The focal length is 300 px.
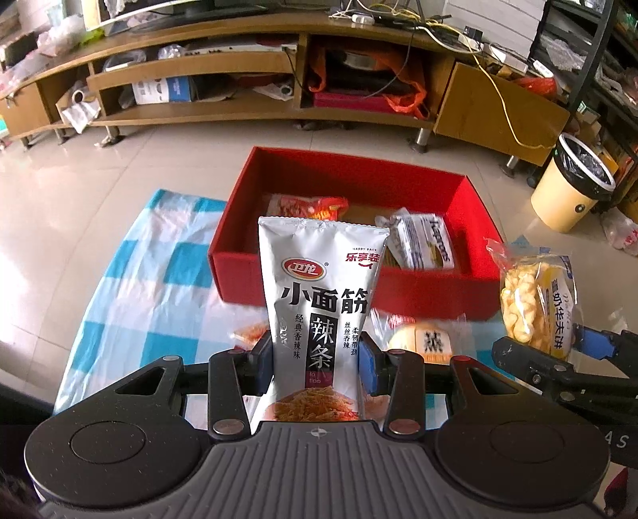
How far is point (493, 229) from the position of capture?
28.4cm

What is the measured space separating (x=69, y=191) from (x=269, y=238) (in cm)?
101.6

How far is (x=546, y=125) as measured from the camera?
623mm

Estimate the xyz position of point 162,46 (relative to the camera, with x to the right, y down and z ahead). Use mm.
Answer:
(-447, -638, 587)

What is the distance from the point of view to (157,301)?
10.65 inches

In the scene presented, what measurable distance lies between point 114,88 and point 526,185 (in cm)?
153.2

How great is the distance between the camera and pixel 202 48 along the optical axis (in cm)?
59.1

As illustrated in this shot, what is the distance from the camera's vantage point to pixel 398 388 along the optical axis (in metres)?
0.08

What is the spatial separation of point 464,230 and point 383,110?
0.57 m

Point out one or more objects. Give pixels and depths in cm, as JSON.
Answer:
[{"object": "red bag", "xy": [307, 205], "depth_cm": 31.4}, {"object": "strip pouch", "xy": [319, 303], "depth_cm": 13.9}, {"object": "wafer pack", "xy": [424, 241], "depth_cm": 31.1}, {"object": "red box", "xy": [351, 182], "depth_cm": 36.4}, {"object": "bun", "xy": [420, 339], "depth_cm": 23.4}, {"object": "table", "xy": [167, 288], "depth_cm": 28.0}]

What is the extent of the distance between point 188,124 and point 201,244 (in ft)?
2.73

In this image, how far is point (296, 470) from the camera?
0.05 meters

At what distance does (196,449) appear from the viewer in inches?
2.02

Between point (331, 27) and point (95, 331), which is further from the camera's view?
point (331, 27)

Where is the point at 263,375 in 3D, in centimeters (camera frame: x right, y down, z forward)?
(-2.1, 4.0, 10.7)

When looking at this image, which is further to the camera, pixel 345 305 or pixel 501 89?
pixel 501 89

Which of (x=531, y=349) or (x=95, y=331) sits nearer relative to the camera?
(x=531, y=349)

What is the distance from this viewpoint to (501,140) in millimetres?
719
